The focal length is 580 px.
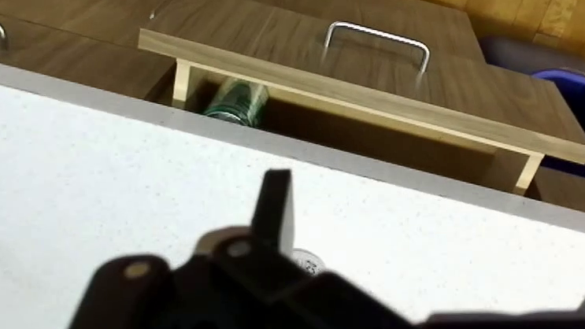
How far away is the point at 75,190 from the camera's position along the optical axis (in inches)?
22.14

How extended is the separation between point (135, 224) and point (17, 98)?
0.154 metres

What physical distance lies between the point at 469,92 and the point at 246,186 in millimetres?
248

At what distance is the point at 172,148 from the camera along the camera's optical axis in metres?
0.524

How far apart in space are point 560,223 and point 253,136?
29.6cm

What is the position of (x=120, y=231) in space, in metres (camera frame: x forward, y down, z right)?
(0.580, 0.064, -0.165)

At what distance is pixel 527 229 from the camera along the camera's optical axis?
520mm

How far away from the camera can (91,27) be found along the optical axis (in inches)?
28.83

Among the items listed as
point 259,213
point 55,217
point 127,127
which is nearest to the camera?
point 259,213

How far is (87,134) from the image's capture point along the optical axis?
1.731 ft

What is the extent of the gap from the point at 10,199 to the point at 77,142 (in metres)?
0.105

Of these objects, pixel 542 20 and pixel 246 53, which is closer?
pixel 246 53

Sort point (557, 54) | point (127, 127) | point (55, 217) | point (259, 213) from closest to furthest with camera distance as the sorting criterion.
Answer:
1. point (259, 213)
2. point (127, 127)
3. point (55, 217)
4. point (557, 54)

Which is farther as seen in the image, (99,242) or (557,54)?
(557,54)

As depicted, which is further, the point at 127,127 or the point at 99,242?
the point at 99,242

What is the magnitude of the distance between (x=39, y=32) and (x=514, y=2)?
967 millimetres

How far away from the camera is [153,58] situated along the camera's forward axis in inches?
27.25

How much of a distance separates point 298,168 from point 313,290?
422 mm

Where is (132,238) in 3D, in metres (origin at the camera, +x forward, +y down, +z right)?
(0.584, 0.072, -0.155)

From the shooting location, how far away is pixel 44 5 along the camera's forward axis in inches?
29.83

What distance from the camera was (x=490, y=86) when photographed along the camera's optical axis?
0.608m

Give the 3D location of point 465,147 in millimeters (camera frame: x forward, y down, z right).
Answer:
(619, -18, 189)

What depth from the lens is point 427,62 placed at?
1.985ft
